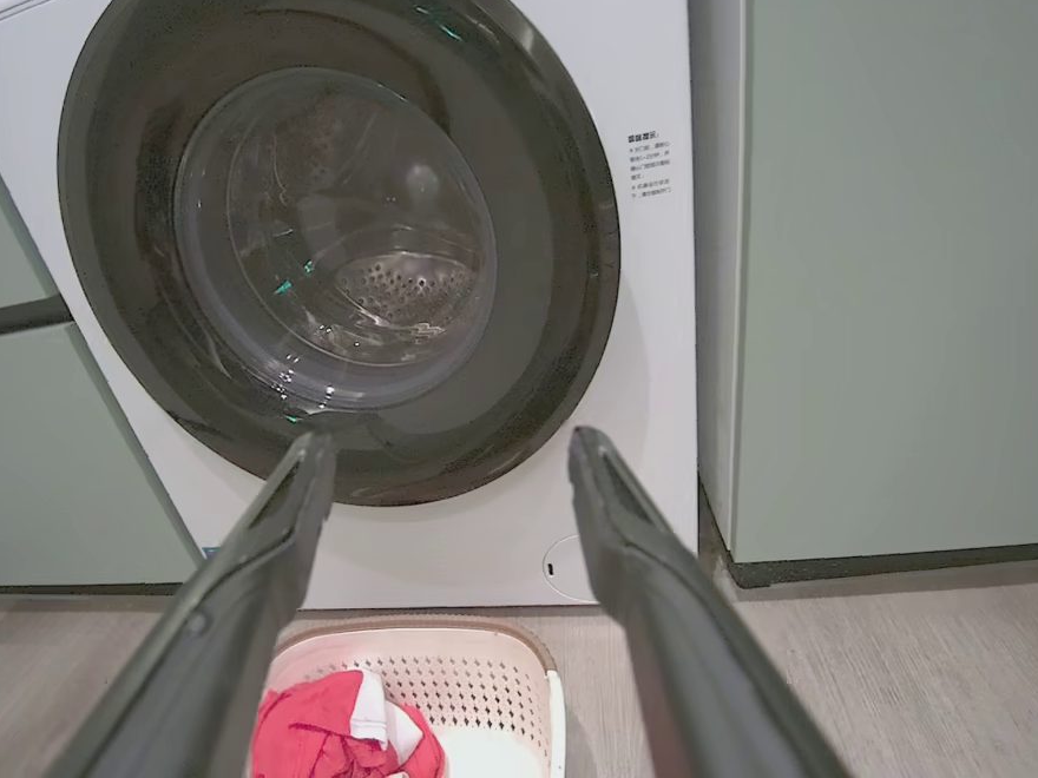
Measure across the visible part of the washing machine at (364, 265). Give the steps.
True size ≈ 60.4 cm
Edges: (50, 270), (693, 260)
Apparent size = sqrt((693 - 50)^2 + (270 - 260)^2) = 643 px
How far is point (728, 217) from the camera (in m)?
0.460
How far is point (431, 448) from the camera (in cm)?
55.3
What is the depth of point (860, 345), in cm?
48.5
